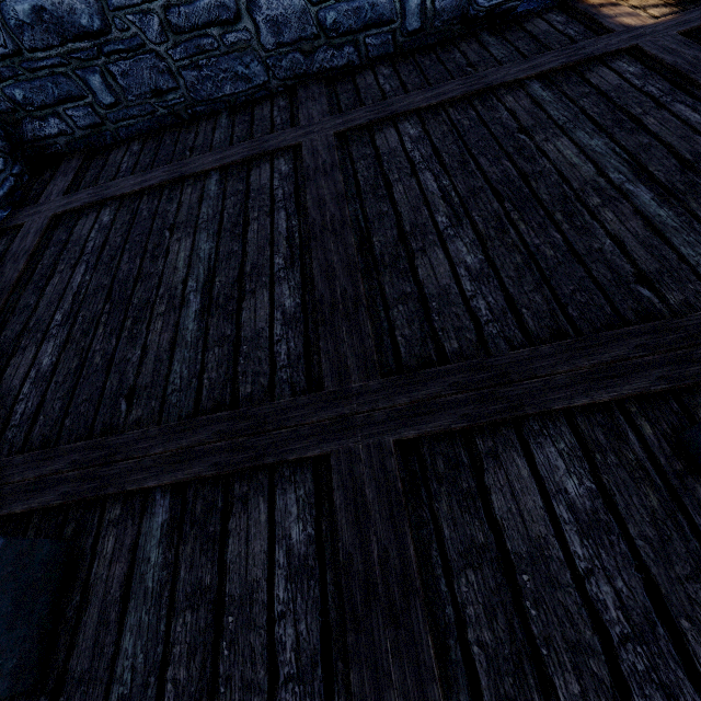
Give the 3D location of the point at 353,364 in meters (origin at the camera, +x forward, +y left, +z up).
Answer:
(1.92, -0.02, -0.08)

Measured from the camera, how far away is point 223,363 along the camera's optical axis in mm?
2156

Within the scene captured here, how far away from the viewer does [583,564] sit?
1.30 metres

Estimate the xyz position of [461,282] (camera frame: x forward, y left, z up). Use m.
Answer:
(2.11, -0.67, 0.41)

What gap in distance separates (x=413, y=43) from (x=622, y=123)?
2.58 metres

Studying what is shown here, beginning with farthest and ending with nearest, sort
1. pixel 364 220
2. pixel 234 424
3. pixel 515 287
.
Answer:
1. pixel 364 220
2. pixel 515 287
3. pixel 234 424

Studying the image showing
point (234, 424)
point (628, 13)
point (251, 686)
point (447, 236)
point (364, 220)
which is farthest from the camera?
point (628, 13)

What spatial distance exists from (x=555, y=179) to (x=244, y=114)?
341cm

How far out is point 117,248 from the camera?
3.08 m

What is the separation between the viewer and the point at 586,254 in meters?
2.02

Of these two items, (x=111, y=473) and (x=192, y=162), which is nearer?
(x=111, y=473)

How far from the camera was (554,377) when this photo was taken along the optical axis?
5.42 ft

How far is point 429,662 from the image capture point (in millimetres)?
1223

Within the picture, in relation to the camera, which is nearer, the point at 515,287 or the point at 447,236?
the point at 515,287

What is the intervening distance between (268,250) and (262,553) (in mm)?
1991

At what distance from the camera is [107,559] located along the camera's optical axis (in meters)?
1.68

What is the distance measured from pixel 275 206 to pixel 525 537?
9.17 ft

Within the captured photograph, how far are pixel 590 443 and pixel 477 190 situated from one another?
1839mm

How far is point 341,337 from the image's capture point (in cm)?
203

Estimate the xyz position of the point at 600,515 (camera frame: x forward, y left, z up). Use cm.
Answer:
(137, -98, -64)

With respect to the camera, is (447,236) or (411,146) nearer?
(447,236)

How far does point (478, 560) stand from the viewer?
1.37 metres

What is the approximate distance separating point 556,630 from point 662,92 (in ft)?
11.9
